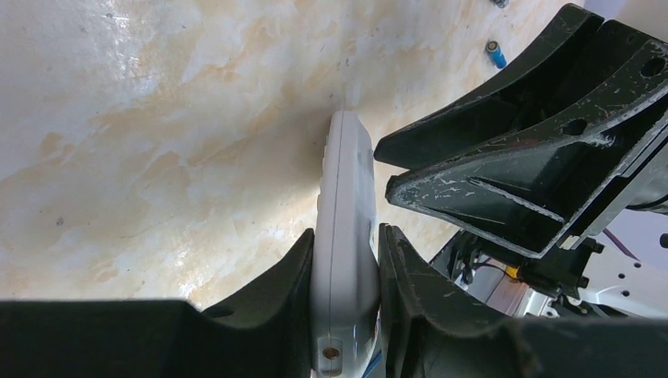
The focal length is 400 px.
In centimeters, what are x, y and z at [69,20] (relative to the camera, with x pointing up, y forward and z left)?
(4.6, 11.0, 7.2)

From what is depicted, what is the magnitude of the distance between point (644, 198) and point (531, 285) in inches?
13.98

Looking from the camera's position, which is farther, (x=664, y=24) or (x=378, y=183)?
(x=378, y=183)

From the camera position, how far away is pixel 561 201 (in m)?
0.18

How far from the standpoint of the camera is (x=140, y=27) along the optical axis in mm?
124

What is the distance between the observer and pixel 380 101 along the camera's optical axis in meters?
0.24

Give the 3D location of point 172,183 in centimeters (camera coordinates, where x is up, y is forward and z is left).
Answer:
(0.2, 15.5, 6.1)

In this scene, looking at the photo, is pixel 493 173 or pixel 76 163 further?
pixel 493 173

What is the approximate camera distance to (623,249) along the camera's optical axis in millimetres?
737

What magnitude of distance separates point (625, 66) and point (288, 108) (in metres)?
0.14

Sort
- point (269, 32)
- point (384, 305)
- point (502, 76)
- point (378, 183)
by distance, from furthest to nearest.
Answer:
1. point (378, 183)
2. point (502, 76)
3. point (269, 32)
4. point (384, 305)

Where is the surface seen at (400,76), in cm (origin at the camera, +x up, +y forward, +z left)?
(7.2, 25.2, -4.3)

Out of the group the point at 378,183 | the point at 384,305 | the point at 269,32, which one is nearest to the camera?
the point at 384,305

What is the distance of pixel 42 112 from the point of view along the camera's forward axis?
4.47 inches

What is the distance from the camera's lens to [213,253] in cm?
18.6

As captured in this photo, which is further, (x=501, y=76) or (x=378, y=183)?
(x=378, y=183)

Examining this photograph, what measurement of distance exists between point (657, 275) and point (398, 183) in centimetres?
42.7

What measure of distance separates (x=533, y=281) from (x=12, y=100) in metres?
0.54

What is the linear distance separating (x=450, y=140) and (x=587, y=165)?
64 mm

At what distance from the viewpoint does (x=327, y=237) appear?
0.410 ft

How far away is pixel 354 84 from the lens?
21.8 centimetres

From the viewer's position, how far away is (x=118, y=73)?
12.4 centimetres

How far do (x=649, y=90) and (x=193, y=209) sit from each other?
0.595 ft
